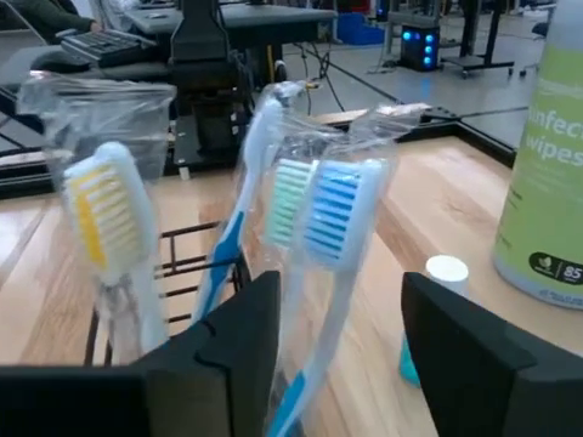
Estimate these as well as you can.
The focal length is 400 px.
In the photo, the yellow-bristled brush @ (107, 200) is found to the left of the gripper.
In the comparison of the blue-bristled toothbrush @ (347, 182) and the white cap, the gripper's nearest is the blue-bristled toothbrush.
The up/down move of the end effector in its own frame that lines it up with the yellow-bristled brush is 2.7 cm up.
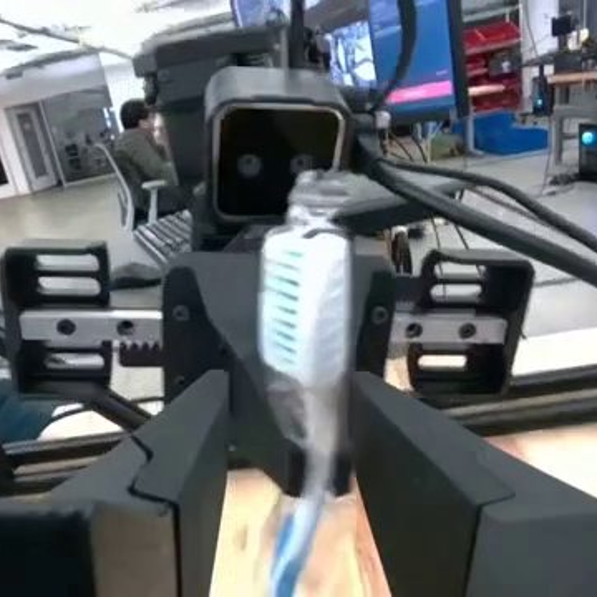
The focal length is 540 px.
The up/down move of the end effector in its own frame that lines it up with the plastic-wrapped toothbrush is 1.9 cm up.
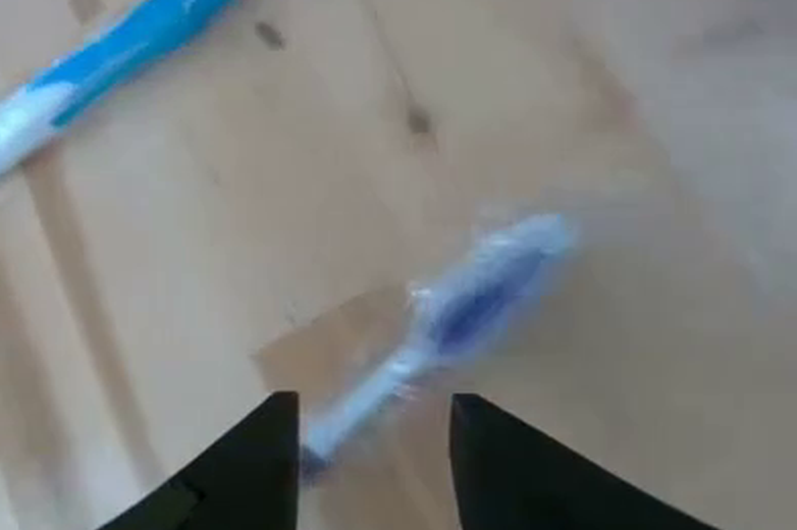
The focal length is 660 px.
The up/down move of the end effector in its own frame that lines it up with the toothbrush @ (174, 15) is 6.5 cm up.
